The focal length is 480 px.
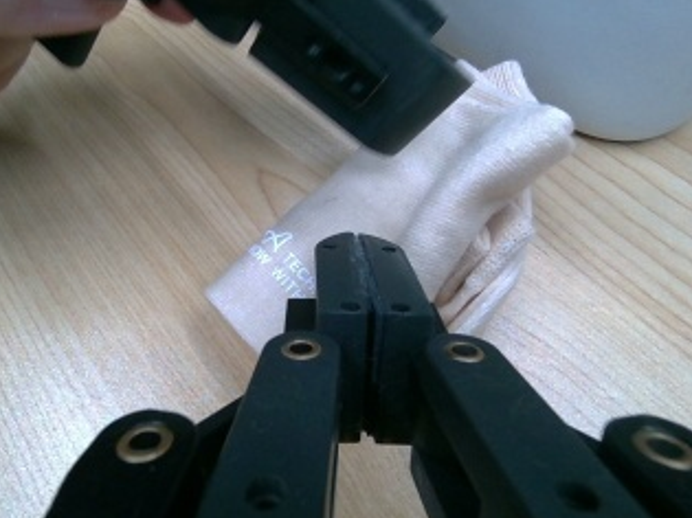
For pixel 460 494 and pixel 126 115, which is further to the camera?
pixel 126 115

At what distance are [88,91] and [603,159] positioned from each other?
0.18m

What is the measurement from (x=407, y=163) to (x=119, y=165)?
0.10 m

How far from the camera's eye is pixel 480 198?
0.11 meters

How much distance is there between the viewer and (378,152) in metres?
0.10

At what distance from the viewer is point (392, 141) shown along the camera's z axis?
0.10 metres

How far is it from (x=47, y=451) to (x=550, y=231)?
146 mm

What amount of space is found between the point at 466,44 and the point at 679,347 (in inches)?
4.60

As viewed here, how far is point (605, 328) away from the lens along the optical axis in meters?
0.13

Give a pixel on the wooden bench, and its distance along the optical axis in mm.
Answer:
(47, 271), 133 mm

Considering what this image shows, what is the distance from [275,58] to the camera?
0.09m

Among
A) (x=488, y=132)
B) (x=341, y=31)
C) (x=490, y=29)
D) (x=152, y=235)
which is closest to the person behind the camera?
(x=341, y=31)

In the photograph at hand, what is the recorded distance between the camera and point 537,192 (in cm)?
15.2

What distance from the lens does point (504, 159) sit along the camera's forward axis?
101mm

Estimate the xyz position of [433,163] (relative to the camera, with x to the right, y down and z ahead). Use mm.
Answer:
(21, -23, 115)

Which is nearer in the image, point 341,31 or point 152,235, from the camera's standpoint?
point 341,31

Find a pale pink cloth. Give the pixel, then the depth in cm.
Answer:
[422,205], 10.8 cm

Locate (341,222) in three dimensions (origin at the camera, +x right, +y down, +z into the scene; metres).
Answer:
(-0.001, -0.008, 0.108)

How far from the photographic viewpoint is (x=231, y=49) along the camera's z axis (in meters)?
0.18
